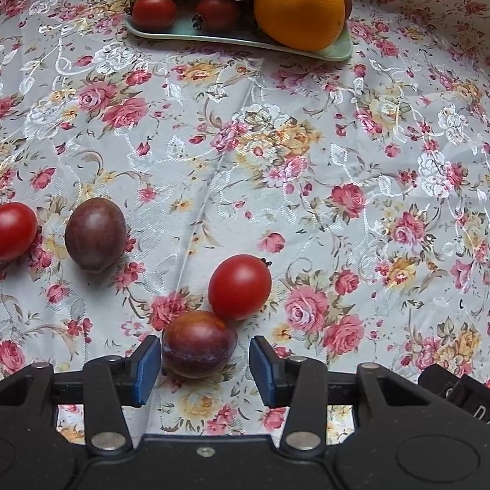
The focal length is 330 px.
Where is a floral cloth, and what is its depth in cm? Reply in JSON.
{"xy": [292, 164], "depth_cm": 19.8}
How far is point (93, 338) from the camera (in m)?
0.179
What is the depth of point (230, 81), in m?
0.205
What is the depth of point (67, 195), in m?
0.189
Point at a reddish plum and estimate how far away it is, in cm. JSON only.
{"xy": [198, 349], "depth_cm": 15.4}
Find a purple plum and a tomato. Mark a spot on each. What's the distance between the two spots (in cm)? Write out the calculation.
Purple plum: at (96, 234), depth ≈ 15.9 cm
Tomato: at (8, 230), depth ≈ 16.0 cm
Offset in the image plane ≈ 5.6 cm
Depth offset = 16.0 - 15.9 = 0.1 cm
Total distance = √(offset in the image plane² + depth offset²) = √(5.6² + 0.1²) = 5.6 cm
